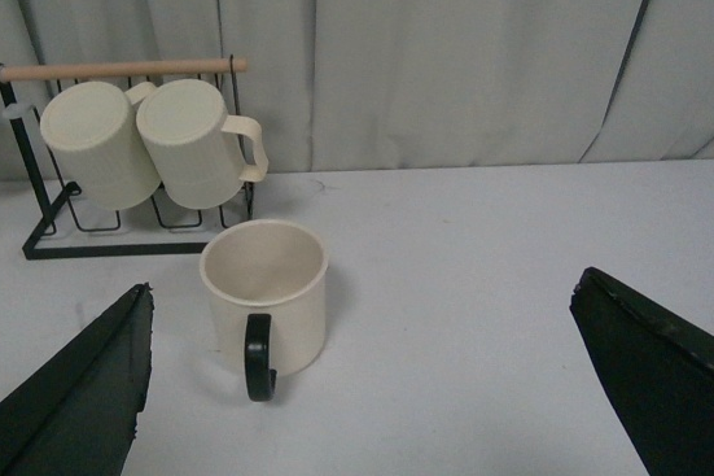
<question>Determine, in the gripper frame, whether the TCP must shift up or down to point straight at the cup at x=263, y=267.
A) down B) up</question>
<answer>A</answer>
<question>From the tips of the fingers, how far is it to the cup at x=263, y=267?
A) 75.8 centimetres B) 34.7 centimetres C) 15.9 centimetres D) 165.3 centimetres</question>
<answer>B</answer>
